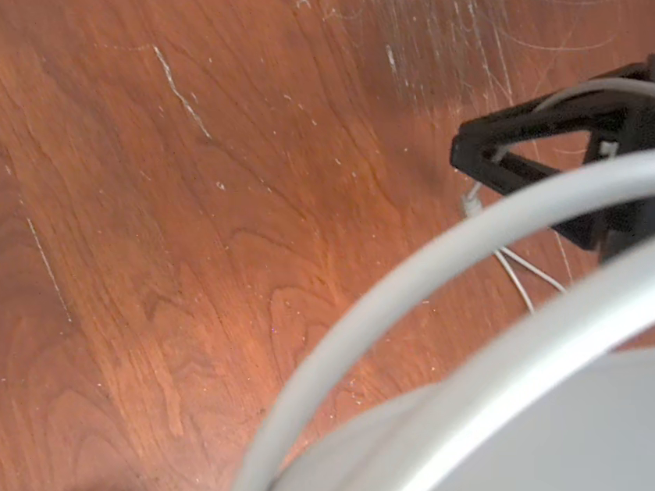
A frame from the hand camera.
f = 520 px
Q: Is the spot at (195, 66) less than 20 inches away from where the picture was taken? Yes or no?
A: Yes.
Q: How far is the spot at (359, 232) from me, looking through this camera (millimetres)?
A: 348
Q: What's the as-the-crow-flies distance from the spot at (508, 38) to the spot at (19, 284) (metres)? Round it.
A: 0.36
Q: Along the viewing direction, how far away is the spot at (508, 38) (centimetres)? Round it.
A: 42
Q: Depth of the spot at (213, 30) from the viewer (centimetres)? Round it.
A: 31
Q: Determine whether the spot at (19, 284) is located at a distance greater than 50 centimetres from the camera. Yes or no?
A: No.
